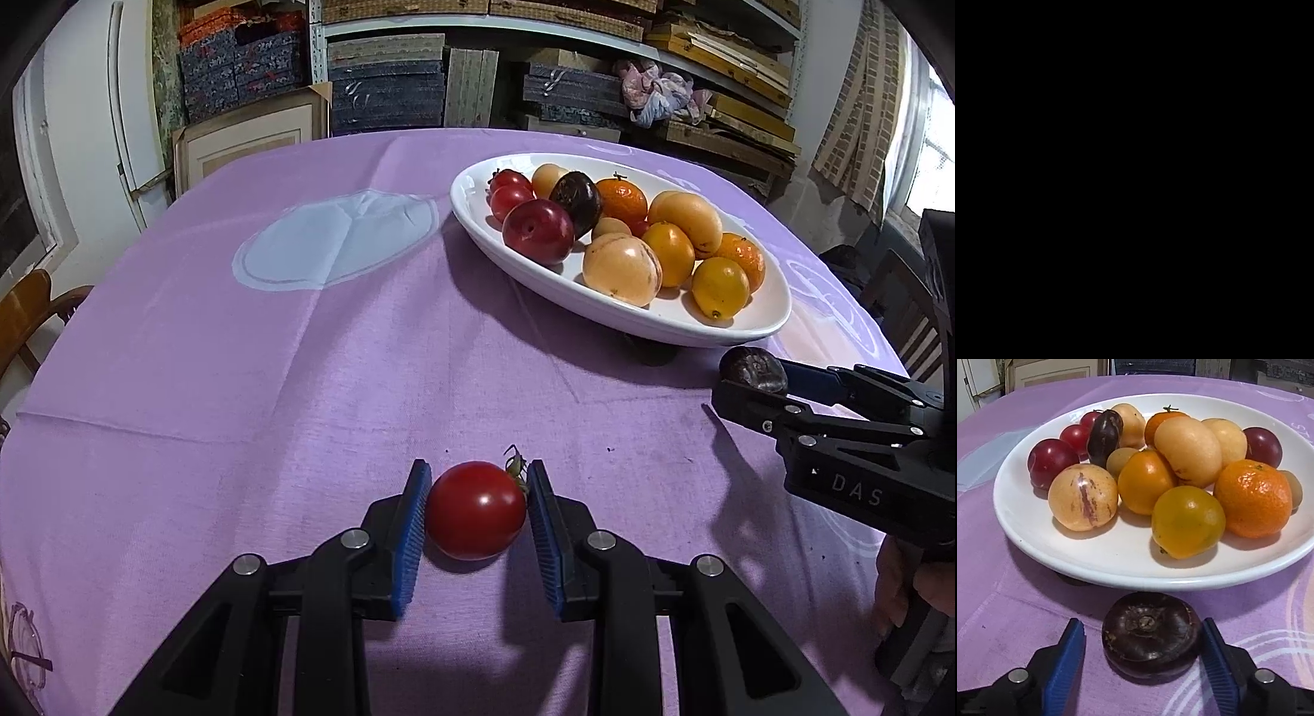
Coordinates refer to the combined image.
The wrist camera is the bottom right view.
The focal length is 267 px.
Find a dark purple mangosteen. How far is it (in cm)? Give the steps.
Pixel: (1151, 635)
Opposite edges: (1101, 631), (1201, 639)
Apparent size = √((1201 − 1101)² + (639 − 631)²) = 100 px
Actual size ≈ 4.3 cm
Depth = focal length × actual size ÷ apparent size = 267 × 4.3 ÷ 100 = 11.5 cm
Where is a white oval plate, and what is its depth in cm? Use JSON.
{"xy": [1110, 564], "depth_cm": 14.9}
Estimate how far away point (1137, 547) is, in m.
0.157
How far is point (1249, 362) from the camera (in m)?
0.937
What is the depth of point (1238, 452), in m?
0.148
